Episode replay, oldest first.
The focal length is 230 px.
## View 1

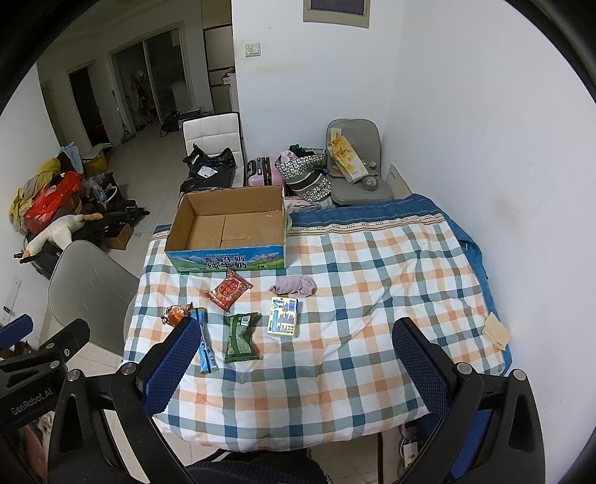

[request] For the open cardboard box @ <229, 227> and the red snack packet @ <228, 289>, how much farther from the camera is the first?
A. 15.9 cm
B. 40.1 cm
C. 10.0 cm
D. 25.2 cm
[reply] A
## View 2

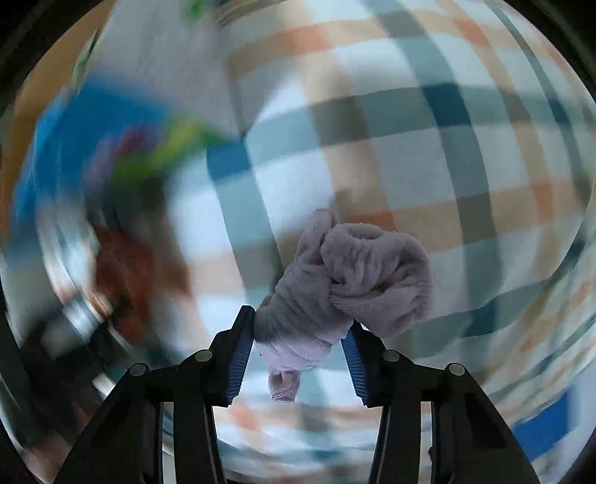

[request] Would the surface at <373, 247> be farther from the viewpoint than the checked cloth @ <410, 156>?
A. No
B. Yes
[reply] A
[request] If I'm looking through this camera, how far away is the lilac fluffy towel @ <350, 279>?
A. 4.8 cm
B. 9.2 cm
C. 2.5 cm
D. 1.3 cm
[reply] B
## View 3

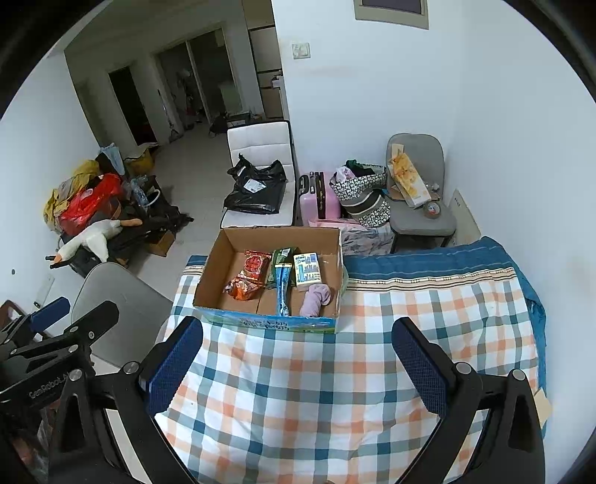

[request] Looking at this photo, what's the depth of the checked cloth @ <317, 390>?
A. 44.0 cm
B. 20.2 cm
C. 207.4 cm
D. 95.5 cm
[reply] A
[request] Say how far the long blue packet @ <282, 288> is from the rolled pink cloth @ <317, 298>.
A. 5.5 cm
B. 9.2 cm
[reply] B
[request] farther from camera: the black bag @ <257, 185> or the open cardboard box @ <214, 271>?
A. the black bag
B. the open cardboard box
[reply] A
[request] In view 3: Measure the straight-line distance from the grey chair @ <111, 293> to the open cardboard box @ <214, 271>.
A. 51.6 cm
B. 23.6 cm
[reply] A
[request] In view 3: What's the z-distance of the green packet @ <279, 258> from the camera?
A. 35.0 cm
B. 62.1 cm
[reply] B
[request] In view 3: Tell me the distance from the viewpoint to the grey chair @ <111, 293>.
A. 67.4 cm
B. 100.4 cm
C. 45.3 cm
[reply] A
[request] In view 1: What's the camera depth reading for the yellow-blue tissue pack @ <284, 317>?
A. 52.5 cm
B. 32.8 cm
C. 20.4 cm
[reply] A
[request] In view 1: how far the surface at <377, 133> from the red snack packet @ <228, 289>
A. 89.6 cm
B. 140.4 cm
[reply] B
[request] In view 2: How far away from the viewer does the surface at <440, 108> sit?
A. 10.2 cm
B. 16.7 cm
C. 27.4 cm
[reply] A
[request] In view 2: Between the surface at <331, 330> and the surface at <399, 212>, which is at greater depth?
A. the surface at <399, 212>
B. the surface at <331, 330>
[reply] A
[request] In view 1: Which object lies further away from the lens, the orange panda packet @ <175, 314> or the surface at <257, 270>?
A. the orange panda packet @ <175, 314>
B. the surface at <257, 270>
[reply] B
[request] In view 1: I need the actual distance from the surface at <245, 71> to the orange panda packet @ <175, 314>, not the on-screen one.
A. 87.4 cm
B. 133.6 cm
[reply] B
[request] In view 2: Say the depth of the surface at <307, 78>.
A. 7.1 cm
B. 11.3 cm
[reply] B
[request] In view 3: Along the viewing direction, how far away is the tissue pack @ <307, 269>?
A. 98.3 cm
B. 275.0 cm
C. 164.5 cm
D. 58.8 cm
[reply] D
